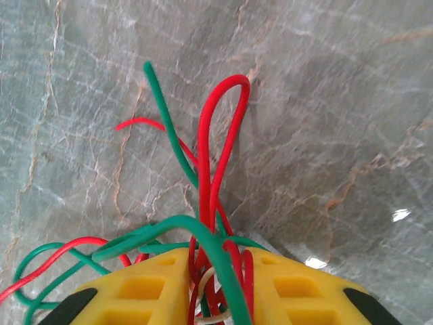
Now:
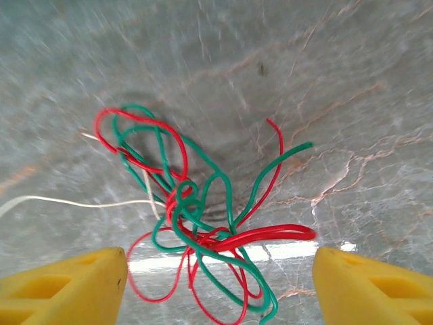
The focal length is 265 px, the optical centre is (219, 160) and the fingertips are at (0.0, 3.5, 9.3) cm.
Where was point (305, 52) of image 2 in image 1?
[61, 111]
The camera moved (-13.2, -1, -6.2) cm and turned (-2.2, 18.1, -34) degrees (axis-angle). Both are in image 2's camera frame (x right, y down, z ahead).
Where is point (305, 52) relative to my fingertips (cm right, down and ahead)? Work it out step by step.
Match in image 1: (61, 111)
Lens distortion: small
With the camera's turn undone = (61, 111) rotated by (2.2, -18.1, 34) degrees = (0, -45)
Shift in x = 0 - 305 = -305 px
Pixels from centre = 0 - 219 = -219 px
Depth = (focal length · move right - pixels from centre · move ahead) / shift = (265 · (-13.2) - (-219) · (-6.2)) / (-305) = (-3498 - 1357.8) / (-305) = -4855.8 / (-305) = 15.9 cm
Right of the camera = (x - centre x) · depth / focal length = (305 - 219) · 15.9 / 265 = 5.2 cm
Down from the camera = (y - centre y) · depth / focal length = (52 - 160) · 15.9 / 265 = -6.5 cm
From the fingertips = (right, down, depth) - fingertips = (5.2, -6.5, 15.9) - (0.0, 3.5, 9.3) = (5.2, -10.0, 6.6) cm
Between the fingers? no
